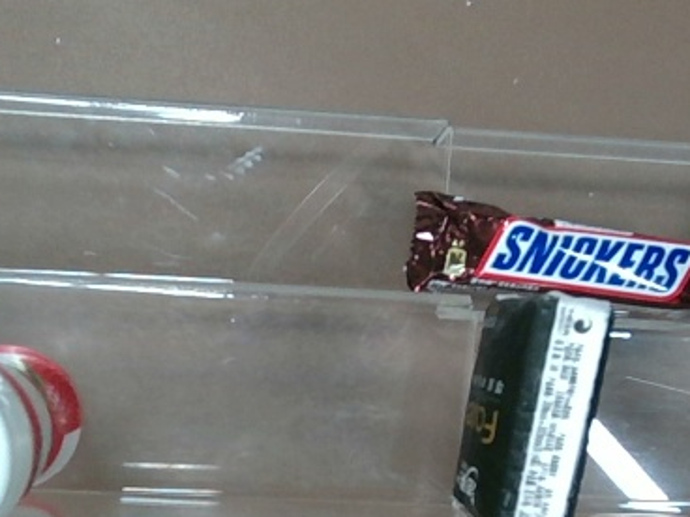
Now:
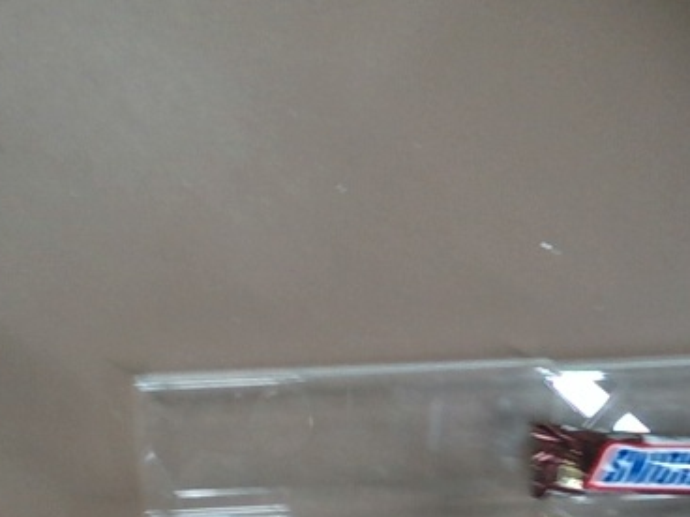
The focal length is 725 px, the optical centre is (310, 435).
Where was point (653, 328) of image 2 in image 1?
[580, 111]
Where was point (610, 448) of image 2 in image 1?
[508, 226]
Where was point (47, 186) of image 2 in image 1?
out of view
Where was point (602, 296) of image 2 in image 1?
[522, 62]
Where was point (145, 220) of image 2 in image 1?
out of view
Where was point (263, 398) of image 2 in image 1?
[83, 139]
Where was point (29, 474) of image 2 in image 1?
out of view
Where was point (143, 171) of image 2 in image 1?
out of view
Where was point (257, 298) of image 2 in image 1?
[85, 7]
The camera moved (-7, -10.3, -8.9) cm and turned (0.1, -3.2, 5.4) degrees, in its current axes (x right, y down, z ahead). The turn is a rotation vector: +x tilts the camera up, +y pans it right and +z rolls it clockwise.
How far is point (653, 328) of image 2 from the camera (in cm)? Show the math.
Same point in image 1: (580, 111)
Lens distortion: small
Corrected for the turn = (580, 111) rotated by (-0.1, 3.2, -5.4) degrees = (594, 79)
Shift in y = 79 - 328 = -249 px
Pixels from centre = 79 - 435 = -356 px
Depth = (focal length * move down - pixels from centre * move ahead) / shift = (725 * (-10.3) - (-356) * (-8.9)) / (-249) = (-7467.5 - 3168.4) / (-249) = -10635.9 / (-249) = 42.7 cm
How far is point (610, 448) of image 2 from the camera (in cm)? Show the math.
Same point in image 1: (508, 226)
Lens distortion: small
Corrected for the turn = (508, 226) rotated by (-0.1, 3.2, -5.4) degrees = (531, 204)
Shift in y = 204 - 448 = -244 px
Pixels from centre = 204 - 435 = -231 px
Depth = (focal length * move down - pixels from centre * move ahead) / shift = (725 * (-10.3) - (-231) * (-8.9)) / (-244) = (-7467.5 - 2055.9) / (-244) = -9523.4 / (-244) = 39.0 cm
